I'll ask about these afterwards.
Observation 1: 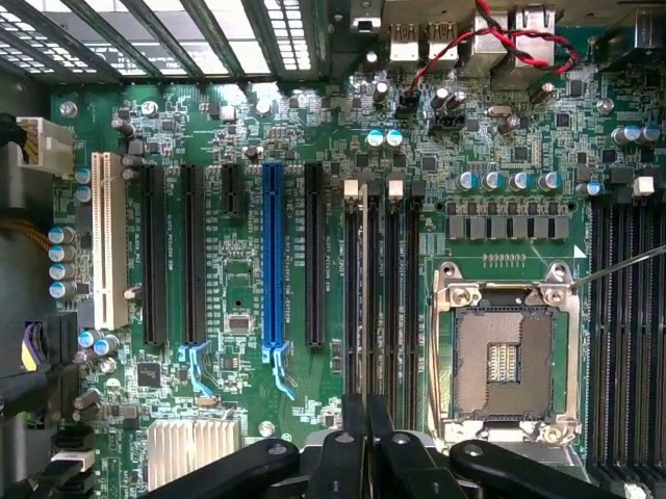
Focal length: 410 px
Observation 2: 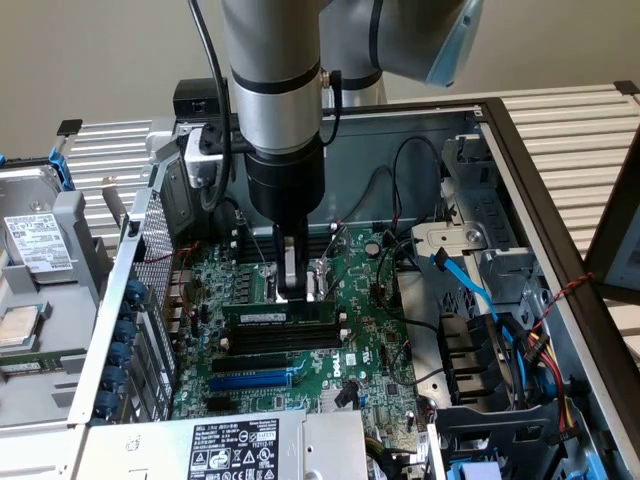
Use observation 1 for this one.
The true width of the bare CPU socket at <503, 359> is five centimetres.
